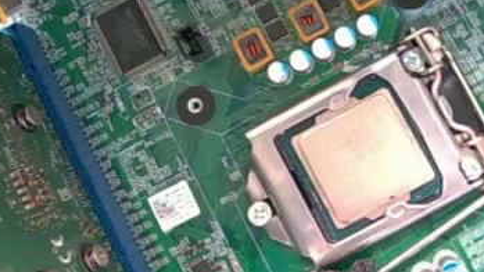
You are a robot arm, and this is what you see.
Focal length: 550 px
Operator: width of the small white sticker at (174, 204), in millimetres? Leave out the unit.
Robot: 13
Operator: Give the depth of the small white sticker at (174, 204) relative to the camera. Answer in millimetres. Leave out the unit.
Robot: 167
